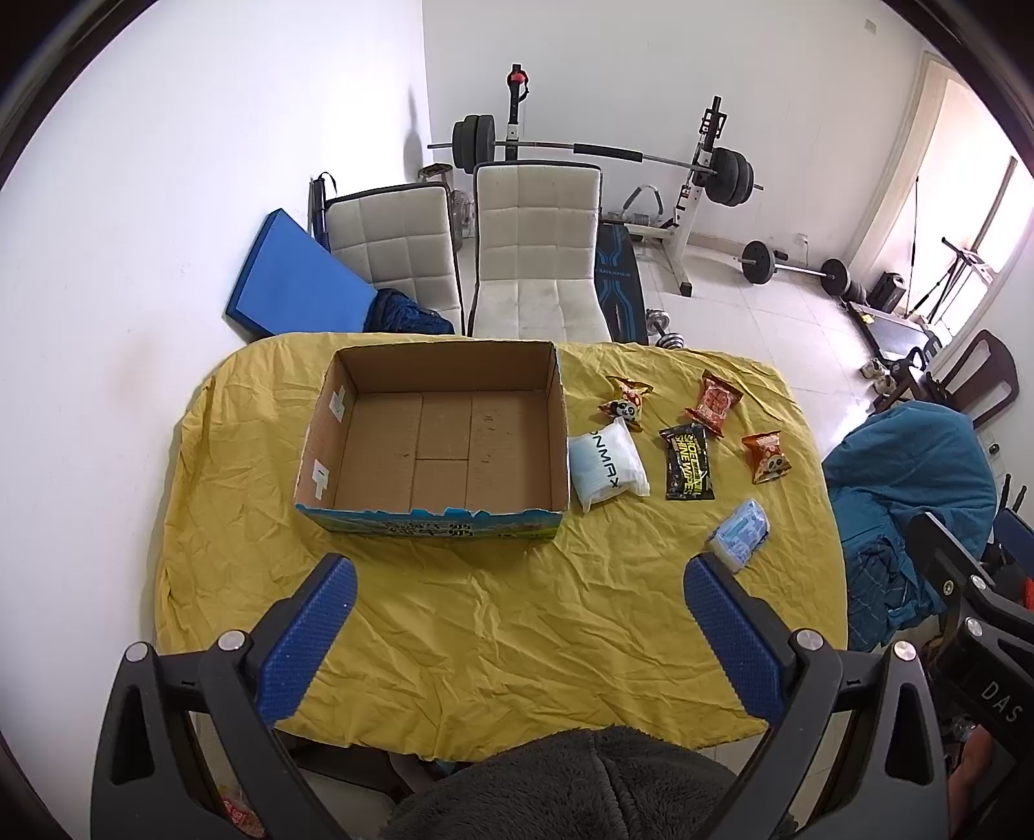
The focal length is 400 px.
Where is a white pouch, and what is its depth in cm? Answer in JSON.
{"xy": [608, 464], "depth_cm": 54.3}
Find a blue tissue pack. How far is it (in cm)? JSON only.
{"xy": [742, 535], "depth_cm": 50.2}
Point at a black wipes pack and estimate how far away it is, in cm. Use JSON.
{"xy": [689, 462], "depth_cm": 58.9}
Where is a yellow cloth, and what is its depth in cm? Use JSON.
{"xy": [492, 614], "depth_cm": 47.9}
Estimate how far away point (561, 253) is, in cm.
123.1
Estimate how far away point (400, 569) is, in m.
0.502
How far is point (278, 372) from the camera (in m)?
0.663
